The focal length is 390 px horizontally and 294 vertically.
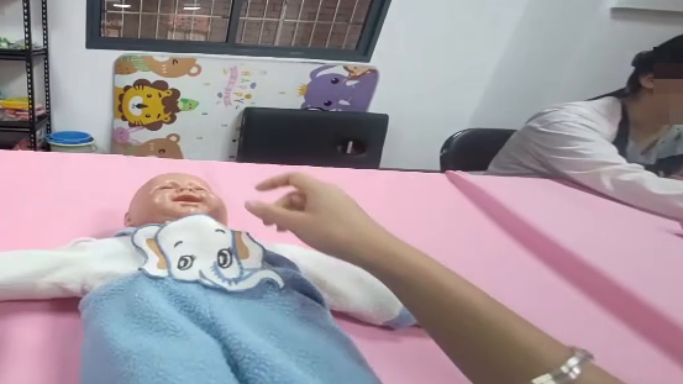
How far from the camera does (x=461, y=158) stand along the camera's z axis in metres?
1.610

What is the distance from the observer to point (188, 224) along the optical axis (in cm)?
33.3

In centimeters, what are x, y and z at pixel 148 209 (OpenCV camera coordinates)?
(-18.5, 2.9, 38.4)

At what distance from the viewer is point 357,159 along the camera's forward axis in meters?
2.888

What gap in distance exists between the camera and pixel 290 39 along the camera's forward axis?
2.699 m

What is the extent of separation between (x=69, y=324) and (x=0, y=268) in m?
0.092

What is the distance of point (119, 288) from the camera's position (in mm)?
277

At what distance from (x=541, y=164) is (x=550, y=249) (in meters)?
0.681

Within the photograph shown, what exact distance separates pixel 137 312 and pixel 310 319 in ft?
0.399

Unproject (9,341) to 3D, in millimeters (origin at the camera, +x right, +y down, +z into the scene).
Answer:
(-251, 171, 262)

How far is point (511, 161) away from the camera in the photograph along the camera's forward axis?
1459mm

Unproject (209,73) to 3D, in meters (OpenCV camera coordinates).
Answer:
(-0.677, -0.917, 2.197)

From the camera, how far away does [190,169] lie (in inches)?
28.25

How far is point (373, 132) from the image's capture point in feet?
9.594

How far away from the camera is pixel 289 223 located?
0.319 meters
